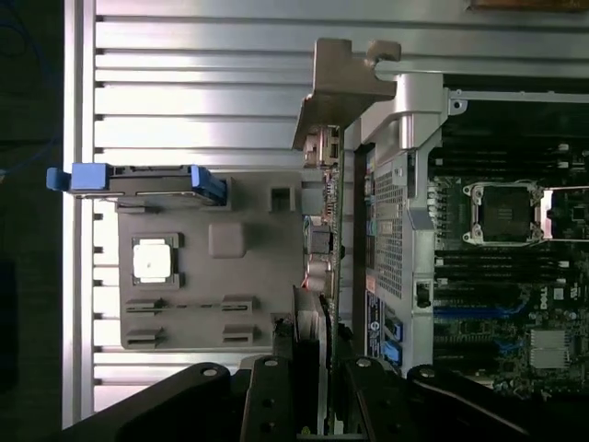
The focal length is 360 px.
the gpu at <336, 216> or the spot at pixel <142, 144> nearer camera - the gpu at <336, 216>
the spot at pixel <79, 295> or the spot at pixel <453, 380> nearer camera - the spot at pixel <453, 380>
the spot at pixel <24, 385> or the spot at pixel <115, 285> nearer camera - the spot at pixel <115, 285>
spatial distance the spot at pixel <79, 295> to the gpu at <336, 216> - 41.5 cm
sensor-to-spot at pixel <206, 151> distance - 43.9 cm
